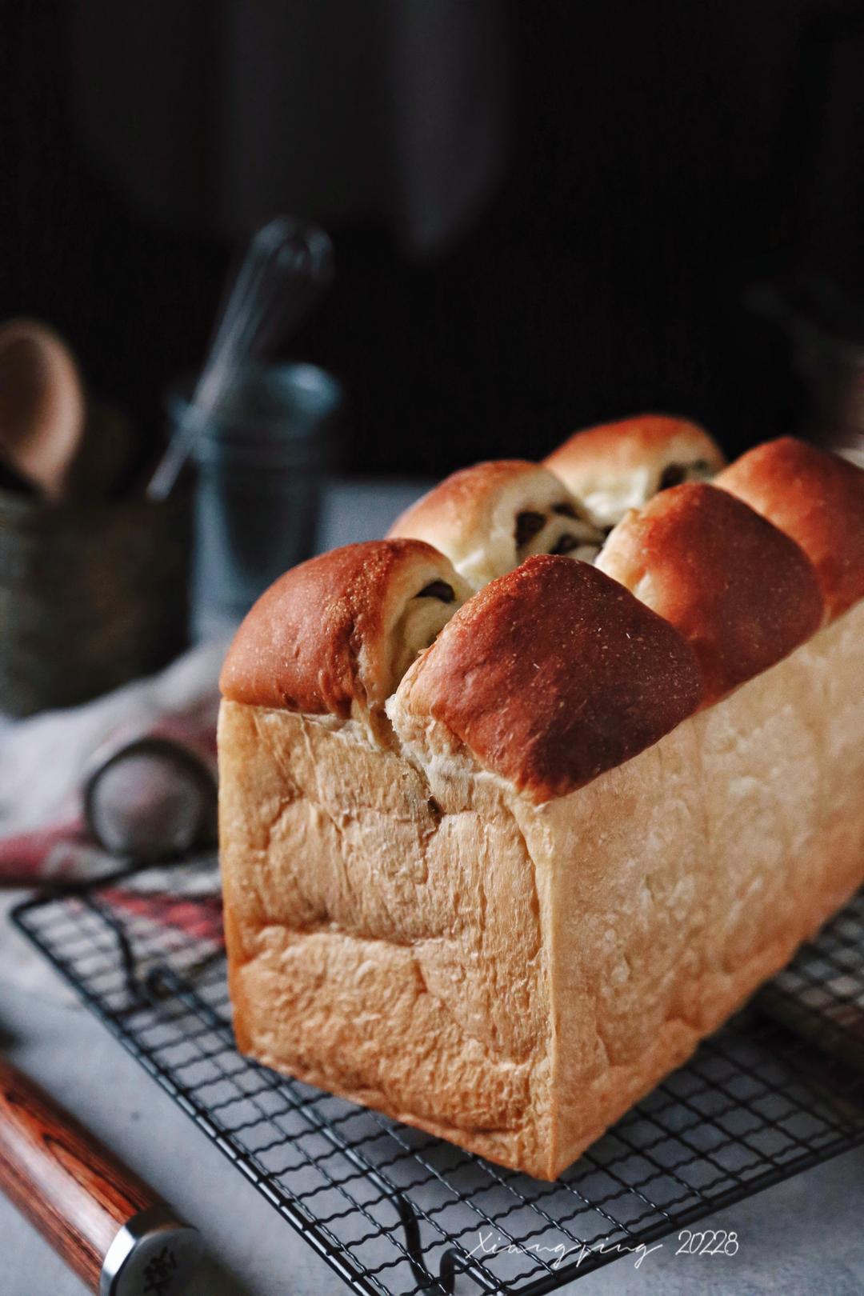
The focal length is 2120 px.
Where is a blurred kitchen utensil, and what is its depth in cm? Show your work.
Location: (250, 326)
Edge pixels: (150, 497), (310, 227)
Apparent size = √((310 − 150)² + (497 − 227)²) = 314 px
Real size ≈ 16.0 cm
Distance = focal length × real size / apparent size = 2120 × 16.0 / 314 = 108.0 cm
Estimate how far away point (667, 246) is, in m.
1.209
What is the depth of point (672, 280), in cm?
121.8
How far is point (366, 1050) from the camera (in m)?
0.690
